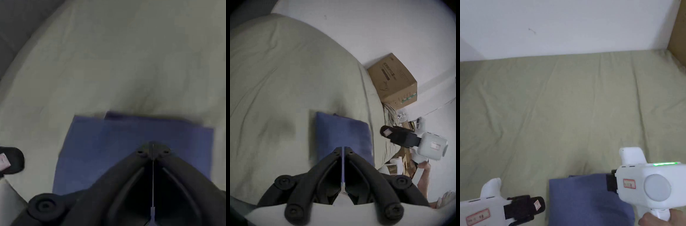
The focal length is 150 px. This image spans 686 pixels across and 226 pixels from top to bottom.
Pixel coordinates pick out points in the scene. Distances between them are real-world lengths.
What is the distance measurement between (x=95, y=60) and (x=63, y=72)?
0.358 feet

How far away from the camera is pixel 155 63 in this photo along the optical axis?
11.01 inches

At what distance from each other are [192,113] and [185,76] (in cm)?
7.0

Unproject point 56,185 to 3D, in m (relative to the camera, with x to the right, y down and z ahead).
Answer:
(-0.106, 0.133, 0.256)

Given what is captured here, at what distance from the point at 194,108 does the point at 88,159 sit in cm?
18.4

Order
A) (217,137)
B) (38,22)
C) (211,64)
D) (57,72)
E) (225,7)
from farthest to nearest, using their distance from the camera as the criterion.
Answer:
(38,22), (57,72), (225,7), (211,64), (217,137)

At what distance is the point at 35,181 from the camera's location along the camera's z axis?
302 mm

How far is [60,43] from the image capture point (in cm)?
51.0

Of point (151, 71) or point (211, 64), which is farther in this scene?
point (151, 71)

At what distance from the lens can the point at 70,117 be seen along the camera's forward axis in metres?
0.323

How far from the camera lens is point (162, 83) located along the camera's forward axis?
25.4 cm

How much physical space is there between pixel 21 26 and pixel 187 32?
2.940ft

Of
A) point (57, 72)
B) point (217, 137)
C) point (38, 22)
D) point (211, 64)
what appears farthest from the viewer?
point (38, 22)

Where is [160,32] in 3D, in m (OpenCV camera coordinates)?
(0.104, -0.186, 0.309)

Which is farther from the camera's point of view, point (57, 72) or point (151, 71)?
point (57, 72)

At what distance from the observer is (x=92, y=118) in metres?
0.288

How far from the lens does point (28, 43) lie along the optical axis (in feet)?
2.428

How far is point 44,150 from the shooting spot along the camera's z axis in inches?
12.66

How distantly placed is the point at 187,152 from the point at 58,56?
0.458 metres

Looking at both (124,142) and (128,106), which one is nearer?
(124,142)

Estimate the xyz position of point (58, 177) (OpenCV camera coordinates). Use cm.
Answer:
(-10.1, 11.7, 26.2)

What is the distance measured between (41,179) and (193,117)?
0.312 meters

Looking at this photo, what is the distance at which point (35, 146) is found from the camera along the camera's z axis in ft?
1.123
